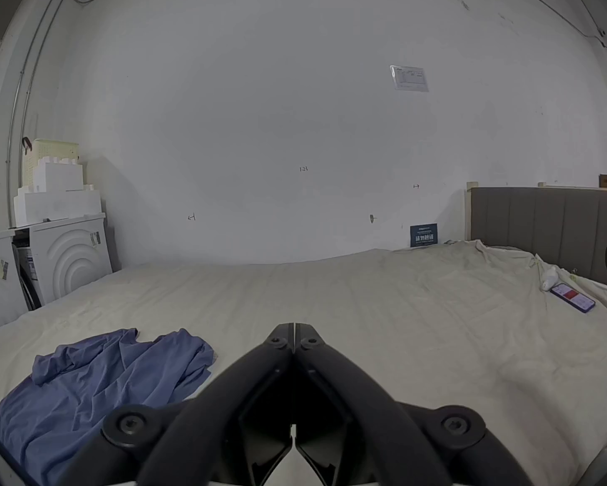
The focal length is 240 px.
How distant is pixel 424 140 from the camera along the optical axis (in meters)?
1.124

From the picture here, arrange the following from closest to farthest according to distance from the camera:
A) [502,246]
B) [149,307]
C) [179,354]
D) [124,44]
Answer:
1. [179,354]
2. [149,307]
3. [502,246]
4. [124,44]

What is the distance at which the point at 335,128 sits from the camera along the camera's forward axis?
112.1 cm

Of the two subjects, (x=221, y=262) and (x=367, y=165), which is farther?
(x=221, y=262)

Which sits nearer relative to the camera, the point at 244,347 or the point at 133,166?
the point at 244,347

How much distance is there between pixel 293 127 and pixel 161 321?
41.29 inches

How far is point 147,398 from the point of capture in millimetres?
279

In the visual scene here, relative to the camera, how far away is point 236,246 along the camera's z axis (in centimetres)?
124.6

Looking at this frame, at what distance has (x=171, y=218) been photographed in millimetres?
1221

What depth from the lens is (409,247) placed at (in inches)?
48.85

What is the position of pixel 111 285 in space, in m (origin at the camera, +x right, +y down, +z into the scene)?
(-0.859, 0.215, 0.831)

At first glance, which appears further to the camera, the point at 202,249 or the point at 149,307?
the point at 202,249

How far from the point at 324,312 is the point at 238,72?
1273 millimetres

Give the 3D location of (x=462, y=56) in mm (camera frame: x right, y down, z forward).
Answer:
(1071, -1185, 984)

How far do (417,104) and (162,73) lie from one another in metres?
1.547

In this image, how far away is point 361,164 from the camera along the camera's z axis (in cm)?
115.8

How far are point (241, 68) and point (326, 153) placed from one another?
0.697 metres

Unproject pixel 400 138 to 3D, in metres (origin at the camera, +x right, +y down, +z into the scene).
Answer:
(0.530, -0.551, 1.126)

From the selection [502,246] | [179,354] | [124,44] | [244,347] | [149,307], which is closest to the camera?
[179,354]

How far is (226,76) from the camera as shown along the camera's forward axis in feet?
3.462

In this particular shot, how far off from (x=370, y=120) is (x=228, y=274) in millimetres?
1053

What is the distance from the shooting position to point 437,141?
1.123m

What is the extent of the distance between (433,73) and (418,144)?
498 millimetres
